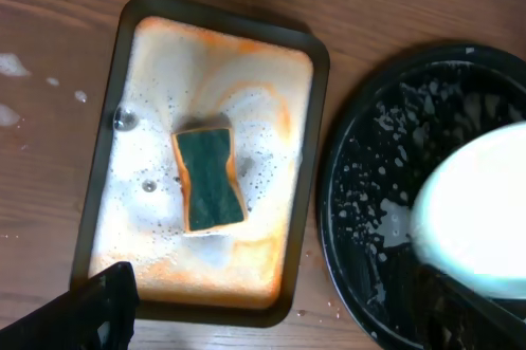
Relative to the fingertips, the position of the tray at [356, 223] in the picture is higher.
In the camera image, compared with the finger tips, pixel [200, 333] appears lower.
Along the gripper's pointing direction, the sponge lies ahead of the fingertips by 7.7 in.
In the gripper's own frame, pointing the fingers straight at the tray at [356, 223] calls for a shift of 3.5 in to the right and 5.8 in down.
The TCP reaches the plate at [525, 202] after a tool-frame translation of 9.6 in to the right, 4.3 in down and 8.2 in forward.
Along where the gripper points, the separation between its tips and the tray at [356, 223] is 8.9 in.
